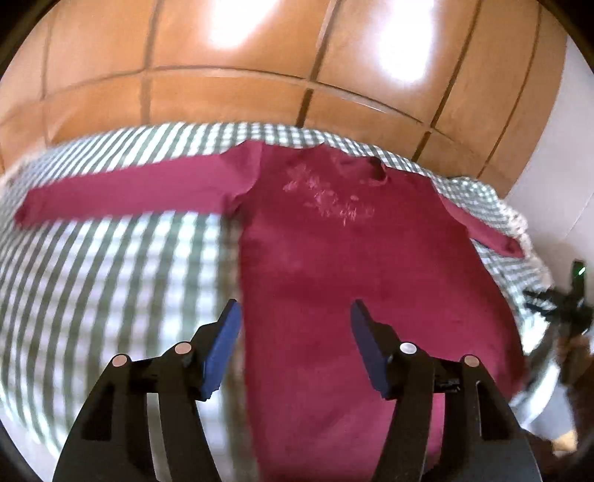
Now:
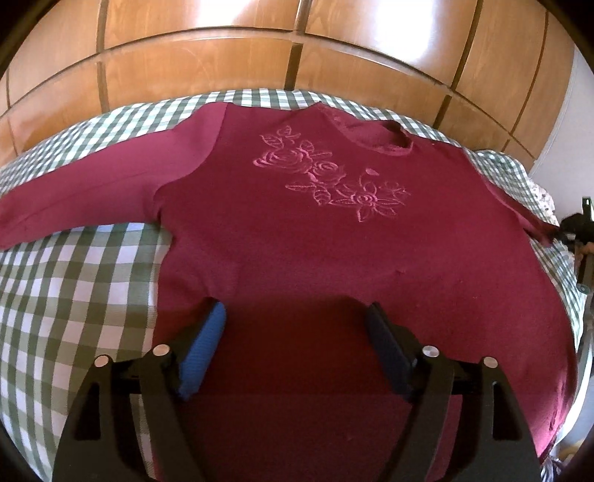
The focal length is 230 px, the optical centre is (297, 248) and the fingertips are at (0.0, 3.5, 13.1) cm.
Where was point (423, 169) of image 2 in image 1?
[395, 195]
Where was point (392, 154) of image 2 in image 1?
[371, 185]
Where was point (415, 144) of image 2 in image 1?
[389, 177]
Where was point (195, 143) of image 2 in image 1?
[240, 170]
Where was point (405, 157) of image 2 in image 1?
[381, 187]
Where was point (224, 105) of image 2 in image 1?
[260, 144]
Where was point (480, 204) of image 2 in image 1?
[440, 222]
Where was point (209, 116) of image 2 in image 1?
[251, 152]
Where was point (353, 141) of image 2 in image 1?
[344, 176]
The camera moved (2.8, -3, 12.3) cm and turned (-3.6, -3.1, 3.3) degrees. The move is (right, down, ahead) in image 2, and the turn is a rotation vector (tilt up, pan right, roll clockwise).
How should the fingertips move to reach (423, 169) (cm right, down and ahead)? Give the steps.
Same point in image 1: (395, 195)
Lens distortion: too large to triangulate
Depth ≈ 21.7 cm
Right of the camera ≈ 14.1 cm
Down from the camera ≈ -8.8 cm
From the fingertips = (right, down, depth) - fingertips = (14.1, -8.8, 21.7) - (0.0, 3.5, 13.1) = (14.1, -12.3, 8.6) cm
Is that point where the fingertips would close? no
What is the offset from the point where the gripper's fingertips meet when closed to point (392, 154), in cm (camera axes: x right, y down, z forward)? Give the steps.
Same point in image 1: (371, 185)
Lens distortion: too large to triangulate
Depth ≈ 22.2 cm
Right of the camera ≈ 10.5 cm
Down from the camera ≈ -10.3 cm
From the fingertips = (right, down, depth) - fingertips = (10.5, -10.3, 22.2) - (0.0, 3.5, 13.1) = (10.5, -13.8, 9.1) cm
Is that point where the fingertips would close? no
